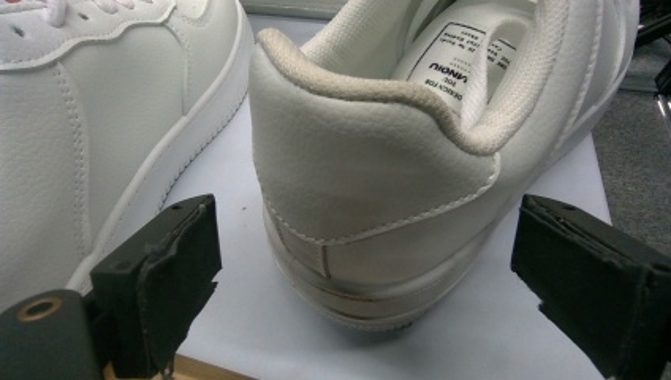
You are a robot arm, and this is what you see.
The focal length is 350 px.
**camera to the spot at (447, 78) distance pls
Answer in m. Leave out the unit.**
0.137

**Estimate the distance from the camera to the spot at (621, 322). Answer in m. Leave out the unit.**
0.062

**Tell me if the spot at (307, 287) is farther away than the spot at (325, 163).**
Yes.

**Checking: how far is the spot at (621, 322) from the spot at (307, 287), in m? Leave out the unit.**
0.085

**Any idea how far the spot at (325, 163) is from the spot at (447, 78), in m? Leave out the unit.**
0.085

